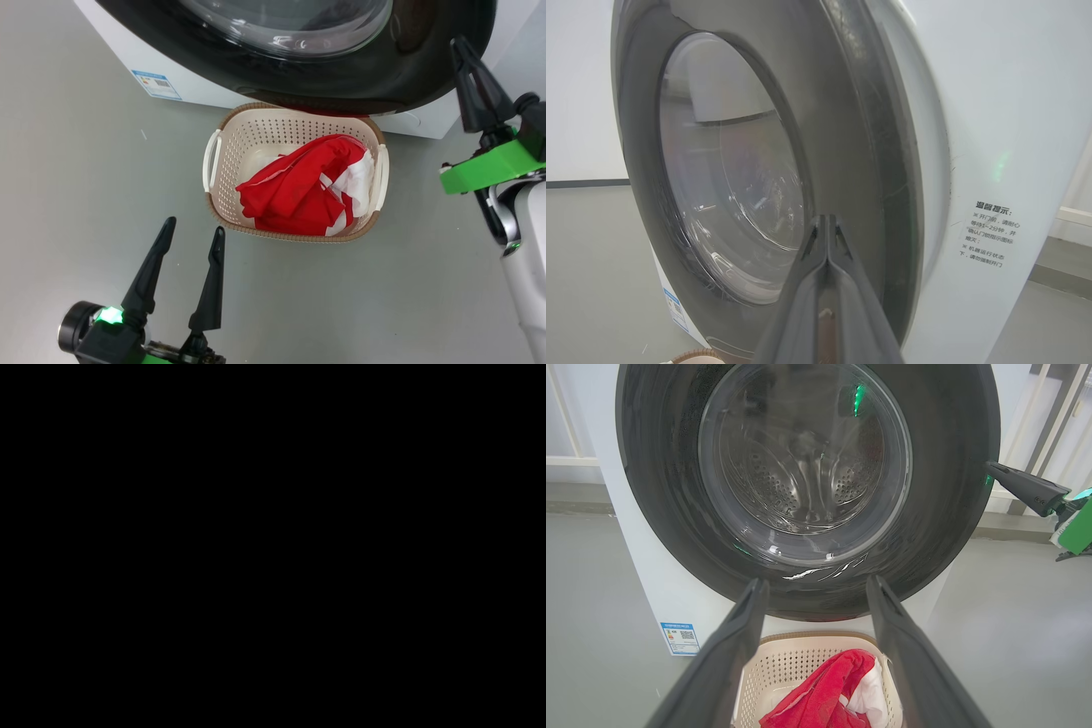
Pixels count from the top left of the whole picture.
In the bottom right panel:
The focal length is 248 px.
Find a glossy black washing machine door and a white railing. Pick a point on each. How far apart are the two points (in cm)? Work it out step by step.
Glossy black washing machine door: at (947, 490), depth ≈ 34.3 cm
White railing: at (1063, 409), depth ≈ 119.3 cm
Offset across the image ≈ 121.8 cm
Depth offset = 119.3 − 34.3 = 85.0 cm
Total distance = √(offset across the image² + depth offset²) = √(121.8² + 85.0²) = 148.5 cm
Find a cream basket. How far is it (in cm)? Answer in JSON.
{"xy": [785, 667], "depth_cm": 53.8}
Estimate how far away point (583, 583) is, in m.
0.79
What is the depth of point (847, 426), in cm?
35.9
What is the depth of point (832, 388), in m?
0.32
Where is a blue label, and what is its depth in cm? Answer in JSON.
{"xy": [680, 639], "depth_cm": 54.4}
